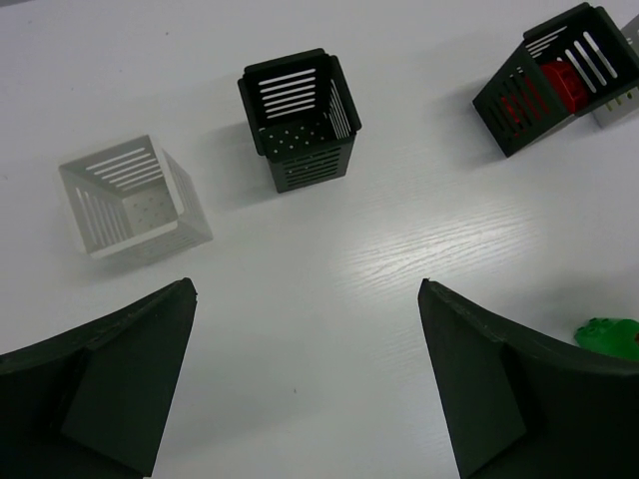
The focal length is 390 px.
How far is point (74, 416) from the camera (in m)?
0.077
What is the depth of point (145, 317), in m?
0.108
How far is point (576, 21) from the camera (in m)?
0.348
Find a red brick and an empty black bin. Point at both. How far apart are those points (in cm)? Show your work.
Red brick: pixel (568, 86), depth ≈ 37.6 cm
Empty black bin: pixel (300, 120), depth ≈ 42.0 cm
Offset in the image plane ≈ 26.4 cm
Depth offset = 42.0 - 37.6 = 4.4 cm
Total distance = √(offset in the image plane² + depth offset²) = √(26.4² + 4.4²) = 26.8 cm
